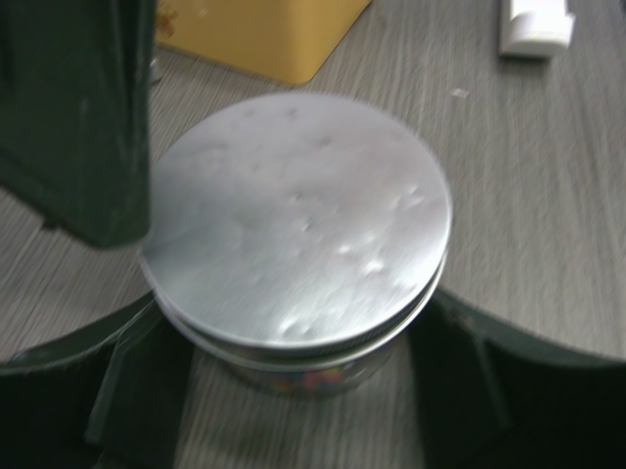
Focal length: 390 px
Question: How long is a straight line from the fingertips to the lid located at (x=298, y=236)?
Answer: Approximately 60 millimetres.

